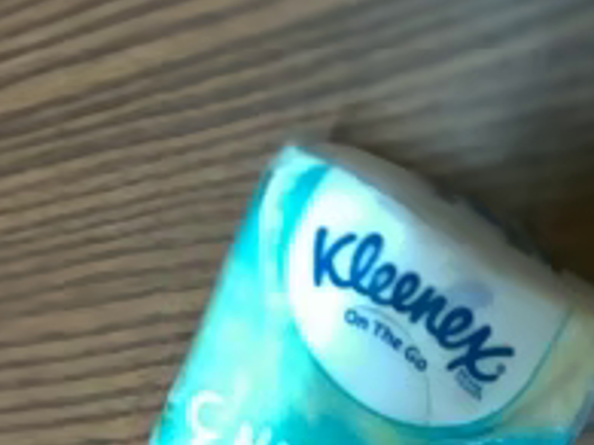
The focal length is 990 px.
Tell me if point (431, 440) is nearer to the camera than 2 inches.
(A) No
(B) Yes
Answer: A
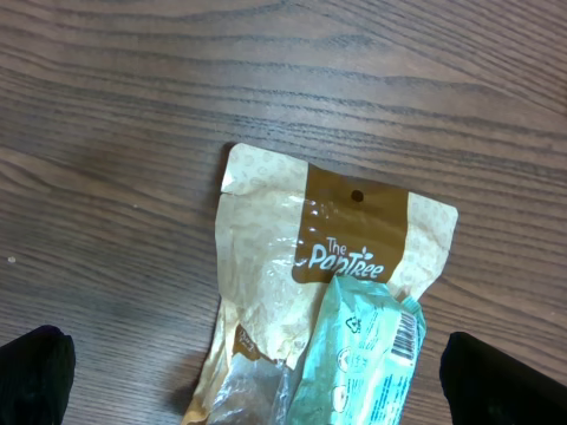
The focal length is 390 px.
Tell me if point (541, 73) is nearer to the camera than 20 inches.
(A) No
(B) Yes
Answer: B
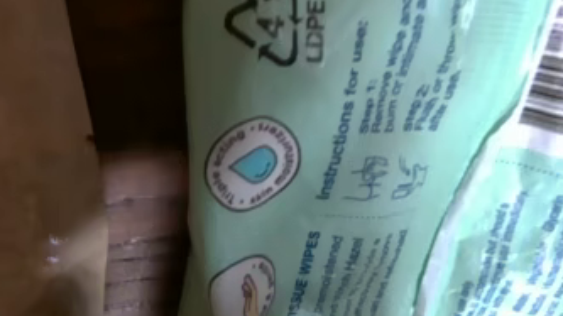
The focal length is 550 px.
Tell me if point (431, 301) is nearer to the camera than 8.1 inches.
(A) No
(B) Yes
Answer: B
